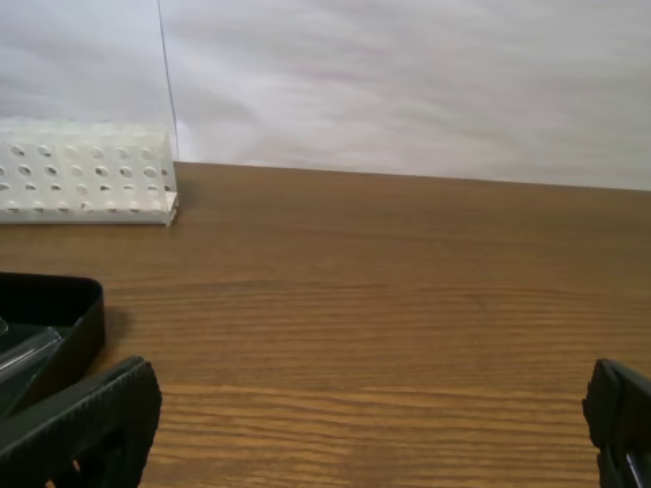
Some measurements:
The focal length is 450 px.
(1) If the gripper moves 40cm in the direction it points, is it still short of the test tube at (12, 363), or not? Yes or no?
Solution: No.
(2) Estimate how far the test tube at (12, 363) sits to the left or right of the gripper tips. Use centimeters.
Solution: 24.9cm to the left.
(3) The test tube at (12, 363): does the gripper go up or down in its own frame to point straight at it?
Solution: Down.
